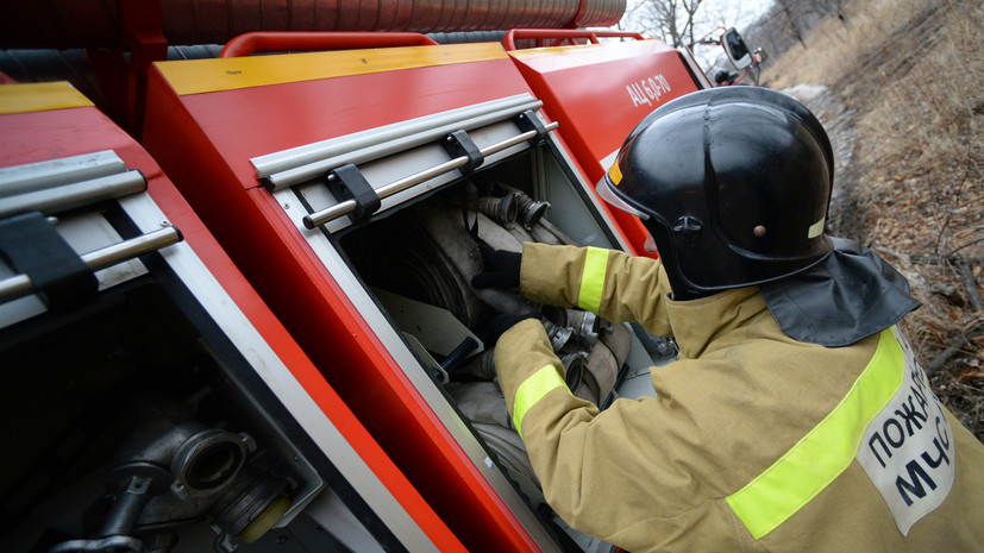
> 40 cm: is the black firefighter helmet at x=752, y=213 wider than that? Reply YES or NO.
NO.
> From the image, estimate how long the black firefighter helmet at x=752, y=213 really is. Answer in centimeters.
About 39.0 cm.
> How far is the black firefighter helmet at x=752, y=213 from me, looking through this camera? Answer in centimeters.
About 68.2 cm.
